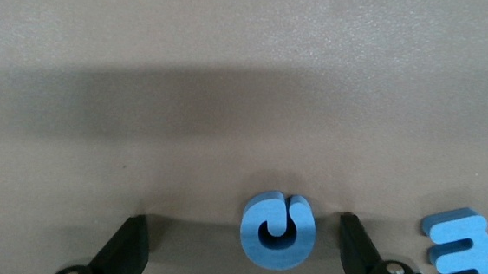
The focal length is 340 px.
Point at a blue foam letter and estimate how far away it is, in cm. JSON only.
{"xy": [277, 225], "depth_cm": 13.7}
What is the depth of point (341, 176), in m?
0.14
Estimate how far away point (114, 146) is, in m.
0.14
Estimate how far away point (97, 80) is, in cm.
13.8
